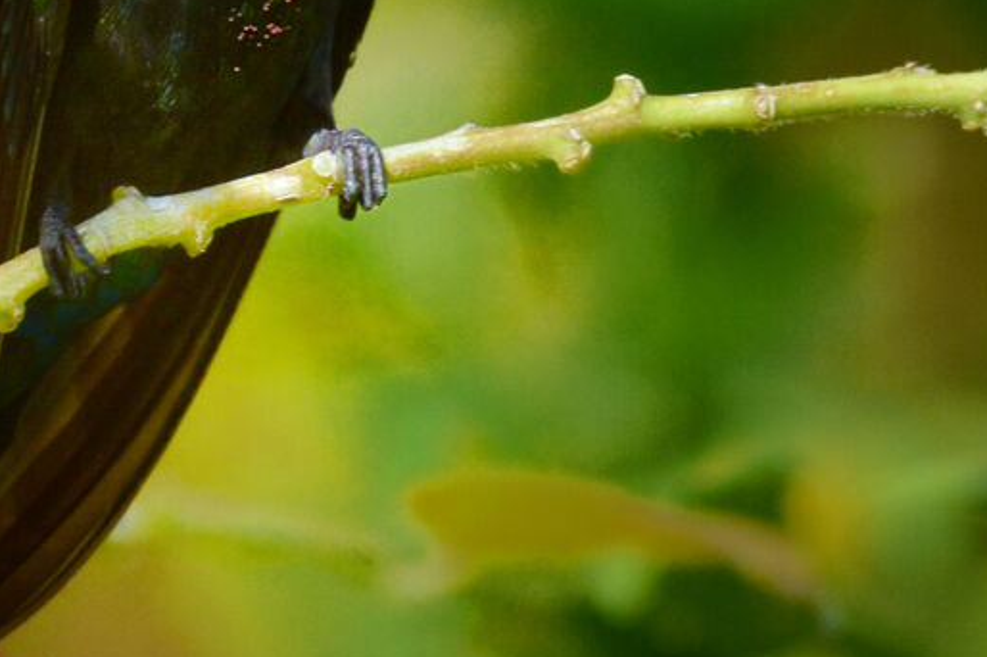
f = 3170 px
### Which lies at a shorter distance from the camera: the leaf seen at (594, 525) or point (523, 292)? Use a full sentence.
Comparing how far the leaf seen at (594, 525) and point (523, 292) are from the camera, the nearer is the leaf seen at (594, 525).

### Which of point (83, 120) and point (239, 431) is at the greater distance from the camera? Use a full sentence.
As for point (83, 120) and point (239, 431), the farther away is point (239, 431).

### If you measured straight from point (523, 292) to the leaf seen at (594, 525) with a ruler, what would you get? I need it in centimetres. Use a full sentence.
Taking depth into account, point (523, 292) and the leaf seen at (594, 525) are 7 centimetres apart.

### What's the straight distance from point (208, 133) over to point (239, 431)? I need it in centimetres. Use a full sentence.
The actual distance between point (208, 133) and point (239, 431) is close to 6 centimetres.

